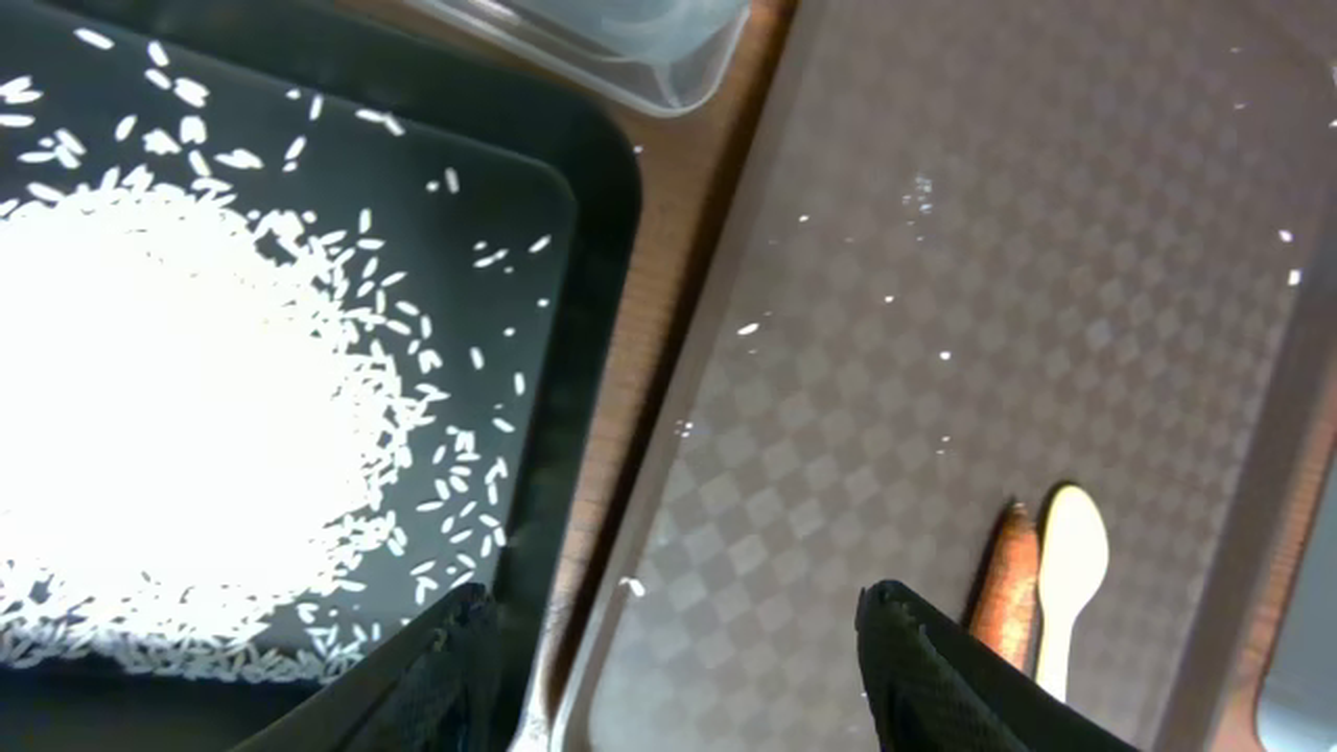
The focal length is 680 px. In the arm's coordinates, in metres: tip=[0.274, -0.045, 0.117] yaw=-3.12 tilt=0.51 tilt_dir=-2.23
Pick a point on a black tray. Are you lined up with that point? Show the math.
Black tray: pixel (489, 118)
Spot straight below the gripper: (551, 473)
Gap right in the image ~ -0.015 m
Gap up in the image ~ 0.098 m
Image right, in the arm's axes = (cos(yaw), sin(yaw)) = (cos(-3.12), sin(-3.12)) = (-1.000, -0.022)
Image up, in the arm's axes = (-sin(yaw), cos(yaw)) = (0.022, -1.000)
Move = gap right * image right + gap up * image up = -0.015 * (-1.000, -0.022) + 0.098 * (0.022, -1.000) = (0.017, -0.098) m
New position = tip + move = (0.274, -0.045) + (0.017, -0.098) = (0.291, -0.143) m
Length of the move = sqrt(0.017**2 + (-0.098)**2) = 0.099 m
Lined up (within 0.02 m)? 0.099 >= 0.02, so no
